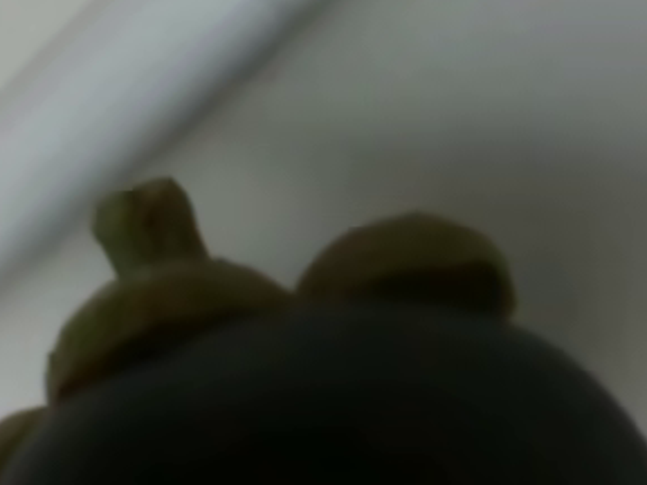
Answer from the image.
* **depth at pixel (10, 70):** 6.4 inches.
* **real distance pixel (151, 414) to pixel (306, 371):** 0.5 inches.
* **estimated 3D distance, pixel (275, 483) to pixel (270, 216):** 2.9 inches.
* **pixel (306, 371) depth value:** 3.9 inches.
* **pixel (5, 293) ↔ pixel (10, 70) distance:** 1.1 inches.
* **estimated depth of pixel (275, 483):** 3.6 inches.
